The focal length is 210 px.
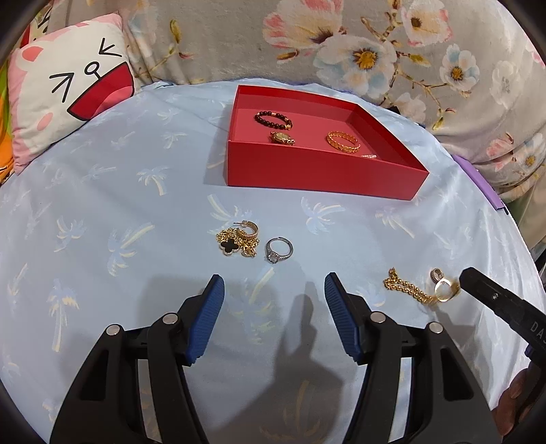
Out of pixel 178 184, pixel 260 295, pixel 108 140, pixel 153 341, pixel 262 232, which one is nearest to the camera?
pixel 153 341

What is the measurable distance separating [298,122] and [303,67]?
23.7cm

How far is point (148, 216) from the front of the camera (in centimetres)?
15.8

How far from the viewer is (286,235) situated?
0.557 feet

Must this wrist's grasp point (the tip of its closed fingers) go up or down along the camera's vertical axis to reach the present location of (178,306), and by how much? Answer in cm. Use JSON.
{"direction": "down", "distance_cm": 1.9}

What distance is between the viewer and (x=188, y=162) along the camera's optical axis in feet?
0.714

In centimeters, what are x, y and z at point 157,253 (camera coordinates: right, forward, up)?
(-8.5, 13.7, -2.4)

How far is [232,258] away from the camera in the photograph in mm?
147

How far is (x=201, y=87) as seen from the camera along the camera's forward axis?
38.4 cm

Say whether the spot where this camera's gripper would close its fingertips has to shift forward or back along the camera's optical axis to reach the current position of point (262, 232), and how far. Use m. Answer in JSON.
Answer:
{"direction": "forward", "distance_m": 0.037}

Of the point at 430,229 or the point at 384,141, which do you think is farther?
the point at 384,141

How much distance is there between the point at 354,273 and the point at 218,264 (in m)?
0.104

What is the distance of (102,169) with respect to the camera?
0.189 meters

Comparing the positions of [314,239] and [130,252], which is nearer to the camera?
[130,252]

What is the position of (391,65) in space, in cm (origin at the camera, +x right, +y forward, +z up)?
(31.3, 37.1, 41.4)

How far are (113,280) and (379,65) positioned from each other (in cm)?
65.6

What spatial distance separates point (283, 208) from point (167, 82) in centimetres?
52.0

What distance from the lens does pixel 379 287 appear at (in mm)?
147

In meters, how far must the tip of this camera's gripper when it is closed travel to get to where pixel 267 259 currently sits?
0.023

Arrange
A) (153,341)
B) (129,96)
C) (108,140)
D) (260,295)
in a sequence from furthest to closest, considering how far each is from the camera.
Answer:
(129,96)
(108,140)
(260,295)
(153,341)

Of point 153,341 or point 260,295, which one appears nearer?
point 153,341

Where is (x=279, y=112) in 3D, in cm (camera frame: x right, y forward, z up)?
(1.1, 35.9, 20.7)

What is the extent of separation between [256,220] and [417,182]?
0.673 feet

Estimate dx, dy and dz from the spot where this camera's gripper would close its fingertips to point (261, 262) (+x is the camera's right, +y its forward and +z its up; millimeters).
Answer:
(-9, 18, 6)

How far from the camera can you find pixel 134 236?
14.2 centimetres

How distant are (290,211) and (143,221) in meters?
0.130

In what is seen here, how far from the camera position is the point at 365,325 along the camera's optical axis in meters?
0.070
